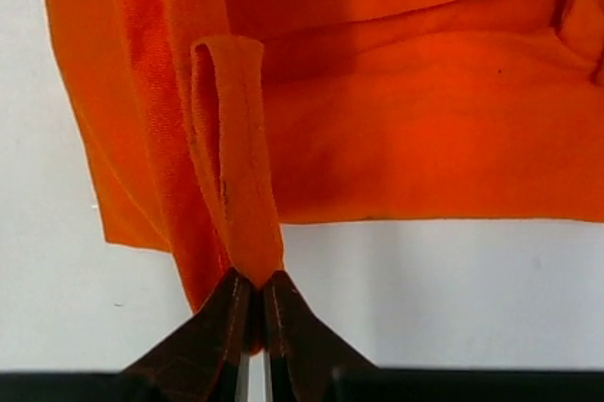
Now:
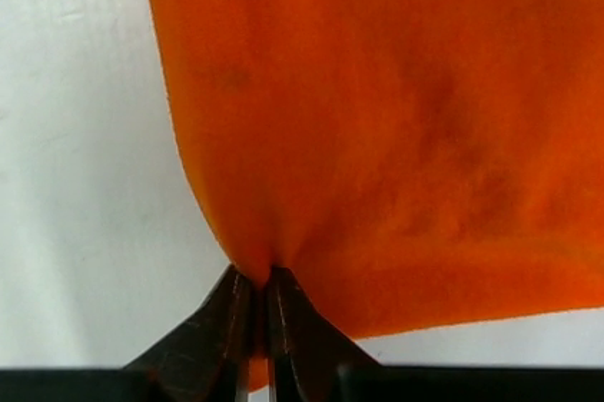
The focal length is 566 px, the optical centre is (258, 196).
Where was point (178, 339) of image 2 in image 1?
on the gripper
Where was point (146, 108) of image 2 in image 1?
[10, 82]
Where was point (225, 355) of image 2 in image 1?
on the gripper
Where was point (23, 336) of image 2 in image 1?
out of view
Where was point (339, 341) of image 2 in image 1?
on the gripper
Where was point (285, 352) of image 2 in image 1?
on the gripper
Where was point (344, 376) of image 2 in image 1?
on the gripper
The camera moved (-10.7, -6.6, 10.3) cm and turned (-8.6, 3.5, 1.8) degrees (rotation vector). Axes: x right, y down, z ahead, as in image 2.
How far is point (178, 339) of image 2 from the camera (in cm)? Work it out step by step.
Same point in image 1: it moves with the camera, so can't triangulate
Depth ~ 9.2 cm
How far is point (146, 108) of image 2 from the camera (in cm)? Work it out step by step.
Same point in image 1: (10, 82)
Lens distortion: small
Corrected for the turn = (10, 82) rotated by (8.6, -3.5, -1.8) degrees = (-49, -6)
Parallax in x = -49 - 146 = -195 px
Pixels from centre = -49 - 258 = -307 px
Depth = (focal length * move right - pixels from centre * move ahead) / parallax = (566 * (-10.7) - (-307) * 10.3) / (-195) = (-6056.2 - (-3162.1)) / (-195) = -2894.1 / (-195) = 14.8 cm
